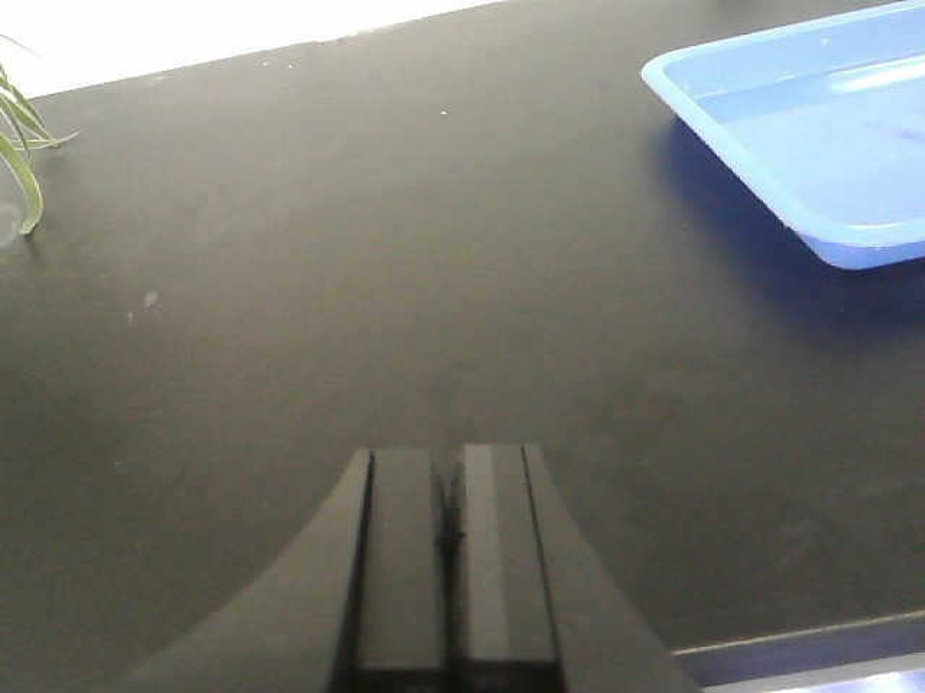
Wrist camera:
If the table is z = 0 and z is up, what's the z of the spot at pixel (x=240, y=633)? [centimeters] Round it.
16
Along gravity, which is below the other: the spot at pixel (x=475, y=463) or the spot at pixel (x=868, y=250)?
spot at pixel (x=868, y=250)
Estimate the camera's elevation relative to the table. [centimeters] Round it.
22
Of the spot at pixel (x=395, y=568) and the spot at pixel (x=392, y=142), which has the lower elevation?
spot at pixel (x=392, y=142)
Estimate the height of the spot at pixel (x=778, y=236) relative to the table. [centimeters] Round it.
0
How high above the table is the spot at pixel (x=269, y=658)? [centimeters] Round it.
16
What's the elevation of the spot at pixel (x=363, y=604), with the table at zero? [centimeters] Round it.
15
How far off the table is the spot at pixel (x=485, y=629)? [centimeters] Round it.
15
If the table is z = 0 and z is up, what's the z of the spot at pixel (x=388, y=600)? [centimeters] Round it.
14
